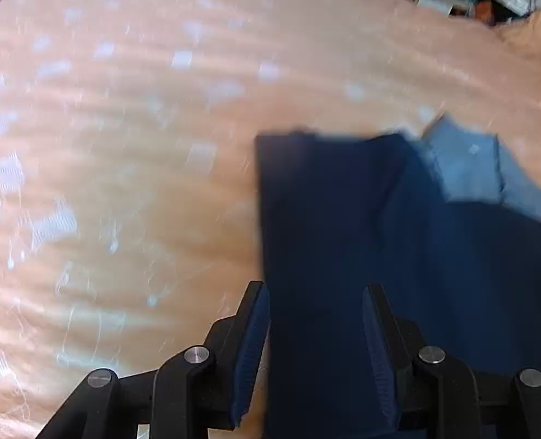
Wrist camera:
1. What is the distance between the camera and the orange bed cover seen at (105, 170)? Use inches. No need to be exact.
8 in
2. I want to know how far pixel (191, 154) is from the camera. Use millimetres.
238 mm
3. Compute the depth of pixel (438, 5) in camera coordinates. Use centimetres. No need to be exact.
111 cm
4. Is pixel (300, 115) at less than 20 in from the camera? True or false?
true
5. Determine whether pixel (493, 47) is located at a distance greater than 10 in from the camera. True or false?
true
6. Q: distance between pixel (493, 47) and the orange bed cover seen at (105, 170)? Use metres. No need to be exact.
1.15 m
